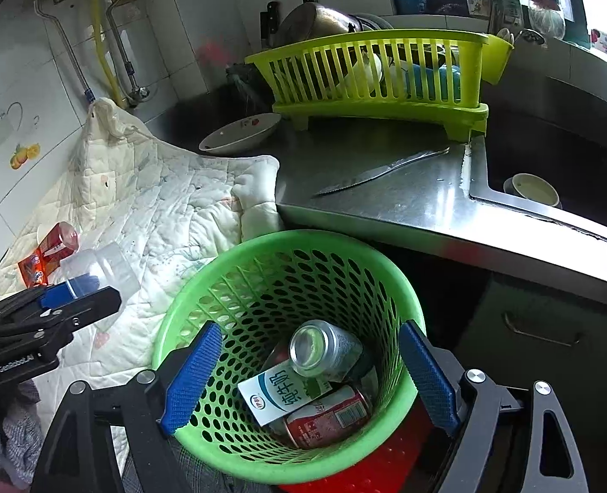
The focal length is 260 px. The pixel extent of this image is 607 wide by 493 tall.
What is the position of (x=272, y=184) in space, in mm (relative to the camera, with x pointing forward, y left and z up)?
(324, 39, 78)

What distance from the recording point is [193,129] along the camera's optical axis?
73.6 centimetres

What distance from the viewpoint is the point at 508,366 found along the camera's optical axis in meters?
0.265

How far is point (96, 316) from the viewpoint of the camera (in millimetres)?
124

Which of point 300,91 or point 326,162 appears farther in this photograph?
point 300,91

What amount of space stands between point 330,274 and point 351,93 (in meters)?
0.295

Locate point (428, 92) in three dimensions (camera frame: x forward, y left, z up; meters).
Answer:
(0.307, -0.181, 0.228)

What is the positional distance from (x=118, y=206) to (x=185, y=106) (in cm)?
41.2

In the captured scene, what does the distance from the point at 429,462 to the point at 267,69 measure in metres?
0.723

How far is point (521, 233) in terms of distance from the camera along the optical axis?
0.194 m

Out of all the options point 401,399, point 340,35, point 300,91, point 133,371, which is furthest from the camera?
point 300,91

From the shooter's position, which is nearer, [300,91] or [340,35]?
[340,35]

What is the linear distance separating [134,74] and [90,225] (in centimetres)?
45.1

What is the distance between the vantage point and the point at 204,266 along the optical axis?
0.309 m

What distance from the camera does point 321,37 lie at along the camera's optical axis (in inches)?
12.24

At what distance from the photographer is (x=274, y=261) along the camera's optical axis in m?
0.334

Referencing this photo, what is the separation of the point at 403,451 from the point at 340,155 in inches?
18.39

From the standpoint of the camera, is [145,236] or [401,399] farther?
[145,236]

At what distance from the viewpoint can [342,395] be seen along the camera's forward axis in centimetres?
29.4

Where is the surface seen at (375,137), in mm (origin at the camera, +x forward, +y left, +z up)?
(395, -117, 179)

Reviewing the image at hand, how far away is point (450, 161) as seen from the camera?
0.305 metres

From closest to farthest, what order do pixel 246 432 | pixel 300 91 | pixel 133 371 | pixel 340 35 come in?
pixel 133 371, pixel 246 432, pixel 340 35, pixel 300 91

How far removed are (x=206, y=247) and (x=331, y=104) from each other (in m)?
0.305
